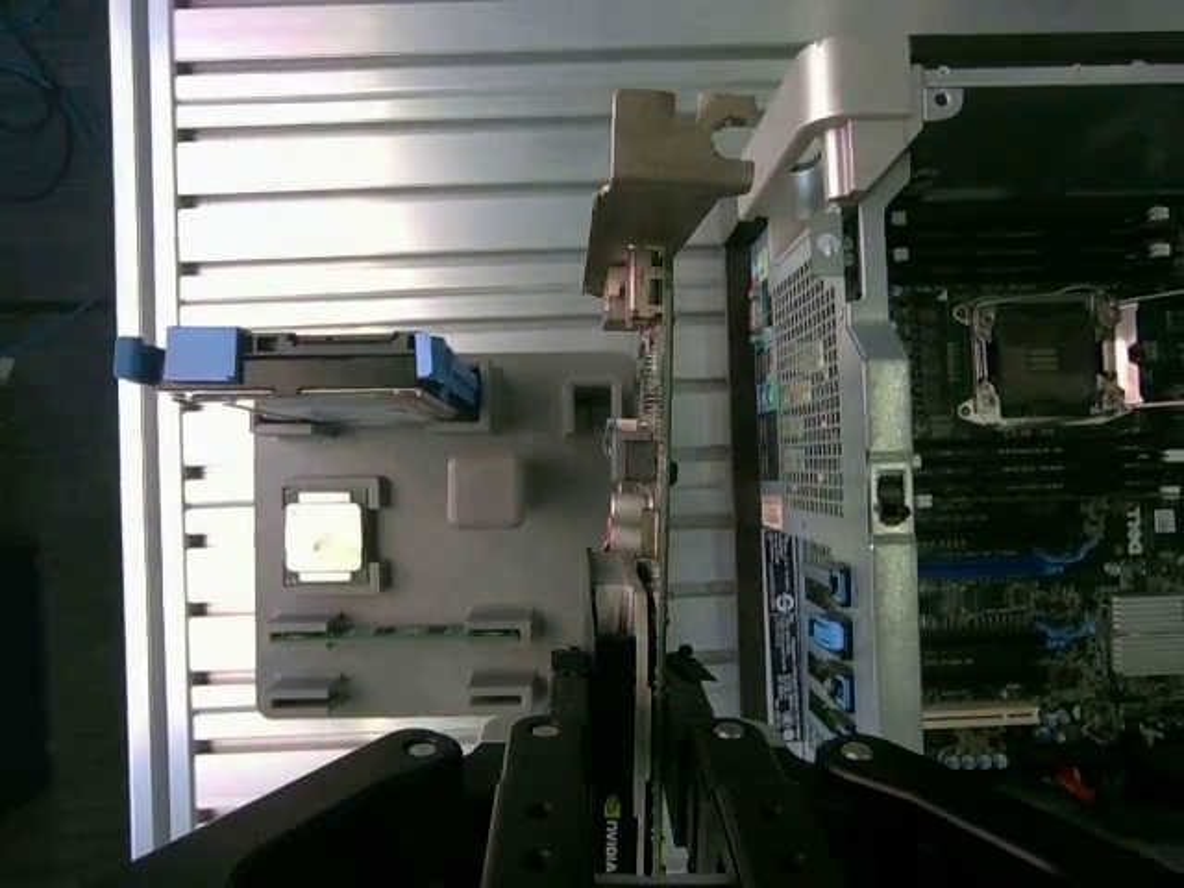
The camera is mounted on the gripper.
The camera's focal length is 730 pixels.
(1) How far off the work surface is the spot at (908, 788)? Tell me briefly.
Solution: The spot at (908, 788) is 12.8 inches above the work surface.
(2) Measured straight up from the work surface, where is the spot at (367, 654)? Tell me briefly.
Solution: The spot at (367, 654) is 0.0 inches above the work surface.
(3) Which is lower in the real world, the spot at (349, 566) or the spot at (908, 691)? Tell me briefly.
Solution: Of the spot at (349, 566) and the spot at (908, 691), the spot at (349, 566) is lower.
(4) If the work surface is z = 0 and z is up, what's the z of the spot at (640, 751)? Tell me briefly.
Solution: Measured up from the work surface, the spot at (640, 751) is at 11.1 inches.
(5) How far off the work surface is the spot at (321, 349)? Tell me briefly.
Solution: Relative to the work surface, the height of the spot at (321, 349) is 6.0 inches.
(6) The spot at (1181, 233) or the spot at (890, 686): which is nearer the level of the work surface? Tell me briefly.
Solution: The one that's lower is the spot at (1181, 233).
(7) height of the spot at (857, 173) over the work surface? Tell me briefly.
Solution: The spot at (857, 173) is 6.1 inches above the work surface.
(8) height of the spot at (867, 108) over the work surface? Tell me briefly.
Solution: The spot at (867, 108) is 6.2 inches above the work surface.
